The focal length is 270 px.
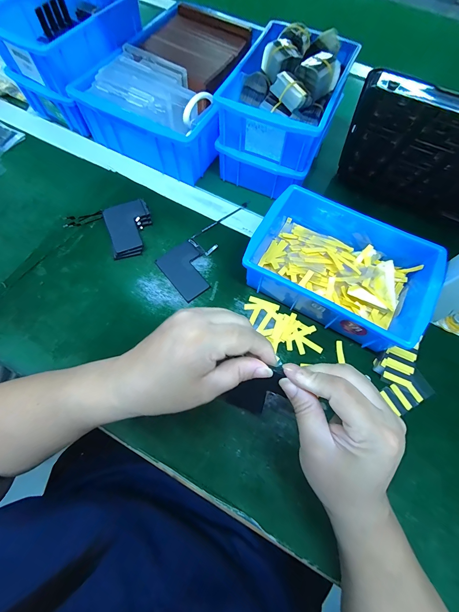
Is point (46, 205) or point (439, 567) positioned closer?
point (439, 567)

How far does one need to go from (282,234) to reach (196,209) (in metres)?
0.135

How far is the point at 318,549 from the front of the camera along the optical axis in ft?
0.840

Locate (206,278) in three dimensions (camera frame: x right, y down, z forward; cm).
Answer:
(-3.0, -3.6, 36.1)

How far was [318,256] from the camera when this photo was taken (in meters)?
0.348

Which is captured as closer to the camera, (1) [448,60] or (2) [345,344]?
(2) [345,344]

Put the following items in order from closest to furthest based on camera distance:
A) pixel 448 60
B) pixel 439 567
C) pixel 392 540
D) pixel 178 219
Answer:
pixel 392 540, pixel 439 567, pixel 178 219, pixel 448 60

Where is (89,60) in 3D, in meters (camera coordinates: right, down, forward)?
(-0.206, -0.361, 0.399)

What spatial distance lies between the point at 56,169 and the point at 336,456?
0.525 metres

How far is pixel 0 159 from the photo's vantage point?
0.435 m

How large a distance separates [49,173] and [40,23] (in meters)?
0.238

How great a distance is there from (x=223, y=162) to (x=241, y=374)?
1.068 feet

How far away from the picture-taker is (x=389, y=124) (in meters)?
0.269

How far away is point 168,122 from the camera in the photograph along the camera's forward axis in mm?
399

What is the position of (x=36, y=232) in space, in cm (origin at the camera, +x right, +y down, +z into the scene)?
(-26.8, -10.2, 37.7)

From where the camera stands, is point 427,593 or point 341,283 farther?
point 341,283

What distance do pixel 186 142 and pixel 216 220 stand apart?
105 mm

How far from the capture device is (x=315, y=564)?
0.826ft

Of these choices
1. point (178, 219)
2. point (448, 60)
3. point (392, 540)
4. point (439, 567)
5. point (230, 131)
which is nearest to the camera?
point (392, 540)

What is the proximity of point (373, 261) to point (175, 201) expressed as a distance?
29.4 cm

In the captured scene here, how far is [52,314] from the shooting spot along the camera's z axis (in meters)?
0.332

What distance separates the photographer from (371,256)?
0.350 meters

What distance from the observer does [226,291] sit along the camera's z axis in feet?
1.166
